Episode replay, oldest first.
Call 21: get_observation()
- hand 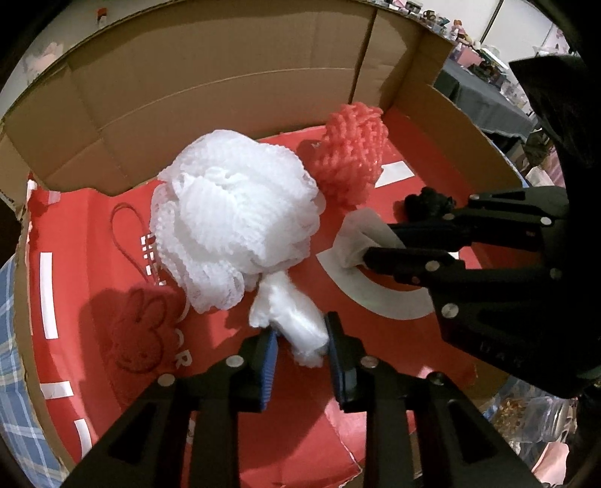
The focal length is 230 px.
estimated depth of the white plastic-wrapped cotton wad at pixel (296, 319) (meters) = 0.10
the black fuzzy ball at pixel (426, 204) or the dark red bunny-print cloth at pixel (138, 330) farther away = black fuzzy ball
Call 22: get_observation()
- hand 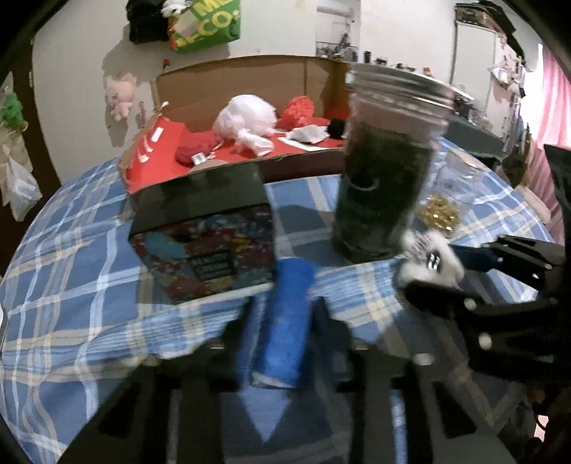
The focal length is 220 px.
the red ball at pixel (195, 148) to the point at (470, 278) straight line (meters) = 0.32
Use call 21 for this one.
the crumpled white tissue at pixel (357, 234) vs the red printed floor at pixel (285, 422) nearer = red printed floor
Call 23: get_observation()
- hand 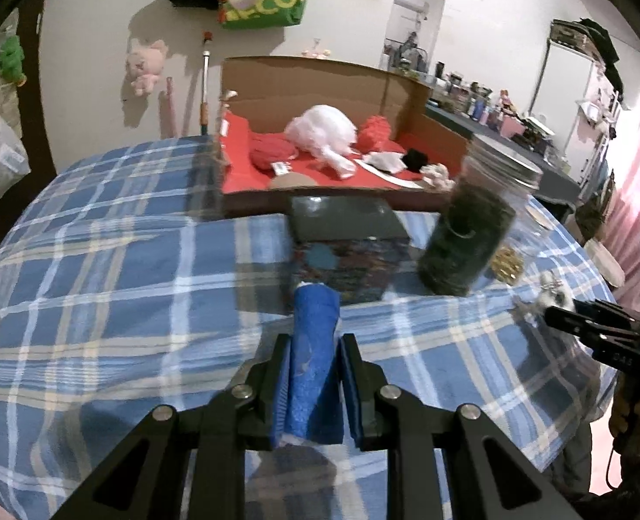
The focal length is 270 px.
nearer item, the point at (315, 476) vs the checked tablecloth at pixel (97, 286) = point at (315, 476)
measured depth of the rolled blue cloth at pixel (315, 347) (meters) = 0.11
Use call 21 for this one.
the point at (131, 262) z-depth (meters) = 0.13
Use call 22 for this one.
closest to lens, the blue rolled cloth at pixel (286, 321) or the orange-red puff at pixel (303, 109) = blue rolled cloth
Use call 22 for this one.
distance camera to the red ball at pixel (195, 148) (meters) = 0.23
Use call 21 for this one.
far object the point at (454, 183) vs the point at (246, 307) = point at (454, 183)
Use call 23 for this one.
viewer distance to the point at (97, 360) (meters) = 0.11
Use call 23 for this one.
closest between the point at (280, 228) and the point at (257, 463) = point at (257, 463)
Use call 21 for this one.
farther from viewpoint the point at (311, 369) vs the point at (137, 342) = point at (311, 369)
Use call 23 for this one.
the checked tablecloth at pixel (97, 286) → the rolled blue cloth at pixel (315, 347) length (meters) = 0.18
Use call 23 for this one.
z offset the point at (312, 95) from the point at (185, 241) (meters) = 0.19
